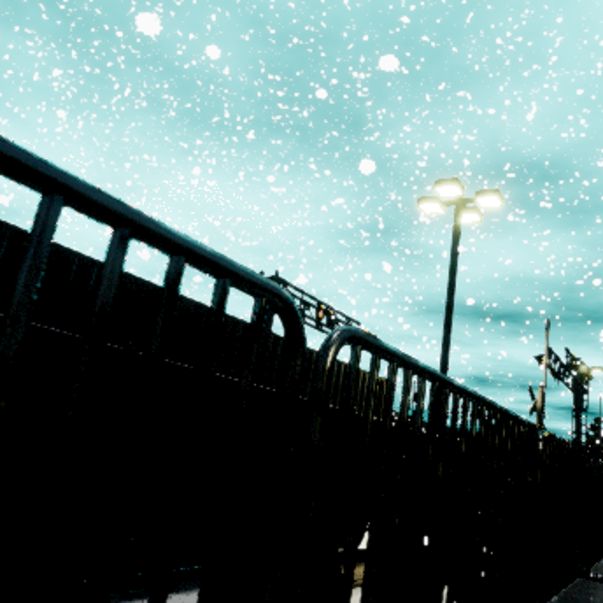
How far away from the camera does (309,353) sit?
11104 millimetres

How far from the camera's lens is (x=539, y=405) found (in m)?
17.0

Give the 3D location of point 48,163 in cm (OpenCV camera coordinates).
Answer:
(-27, -15, 64)

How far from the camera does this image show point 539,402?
17022 millimetres

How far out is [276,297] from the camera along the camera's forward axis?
959mm

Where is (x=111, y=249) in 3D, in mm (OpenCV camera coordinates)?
(-230, -64, 715)

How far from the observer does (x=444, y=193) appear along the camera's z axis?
1564cm

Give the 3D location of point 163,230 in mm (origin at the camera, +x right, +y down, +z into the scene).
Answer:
(-178, -94, 764)

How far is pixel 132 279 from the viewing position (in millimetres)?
7760

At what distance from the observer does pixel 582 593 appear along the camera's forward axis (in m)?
3.91

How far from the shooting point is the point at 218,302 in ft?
2.82

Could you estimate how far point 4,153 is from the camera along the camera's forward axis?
60 cm
